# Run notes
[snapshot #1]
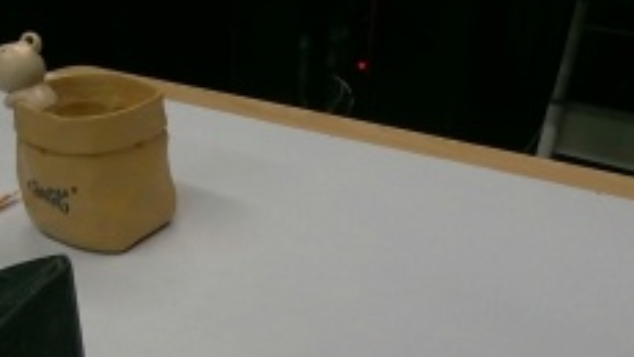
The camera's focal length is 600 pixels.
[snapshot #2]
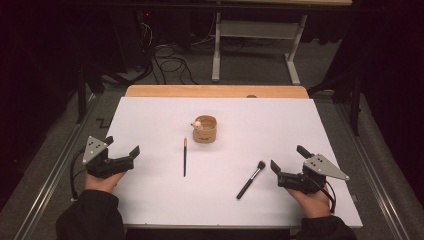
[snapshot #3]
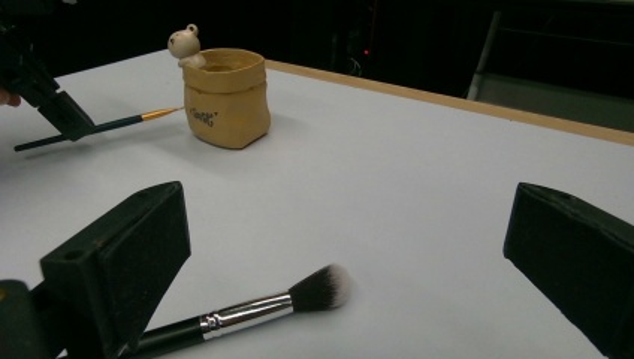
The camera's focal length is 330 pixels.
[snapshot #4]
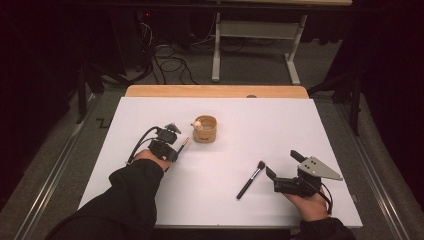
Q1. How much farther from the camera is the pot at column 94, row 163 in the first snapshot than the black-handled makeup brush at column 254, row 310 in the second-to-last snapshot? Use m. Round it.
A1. 0.13 meters.

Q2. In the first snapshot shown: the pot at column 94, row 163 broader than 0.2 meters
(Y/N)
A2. N.

